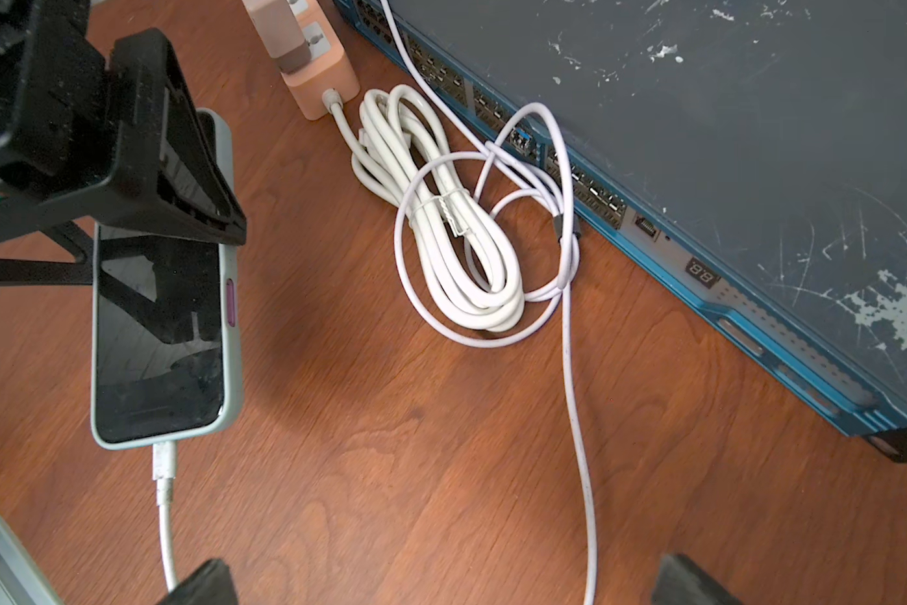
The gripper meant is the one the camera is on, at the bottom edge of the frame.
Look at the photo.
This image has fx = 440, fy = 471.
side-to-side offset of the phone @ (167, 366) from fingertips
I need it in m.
0.132 metres left to line up with the phone @ (167, 366).
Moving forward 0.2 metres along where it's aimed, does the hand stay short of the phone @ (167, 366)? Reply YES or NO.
NO
